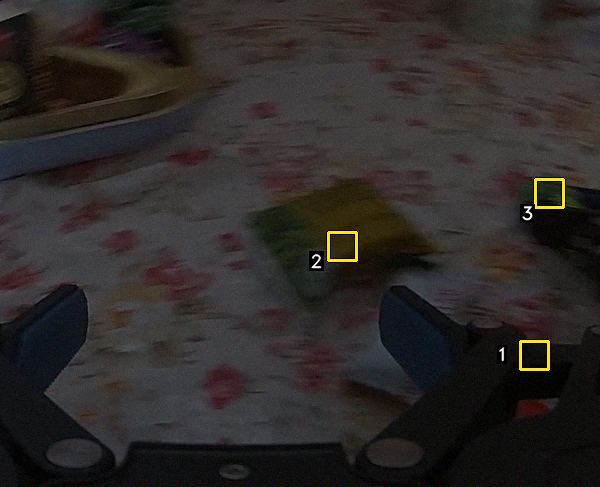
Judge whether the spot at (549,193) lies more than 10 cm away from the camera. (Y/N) Y
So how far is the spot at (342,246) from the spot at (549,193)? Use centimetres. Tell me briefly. I'd say 11.3 cm.
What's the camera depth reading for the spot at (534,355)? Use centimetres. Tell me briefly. Roughly 9.0 cm.
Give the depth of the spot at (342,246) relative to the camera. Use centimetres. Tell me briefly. 19.4 cm from the camera.
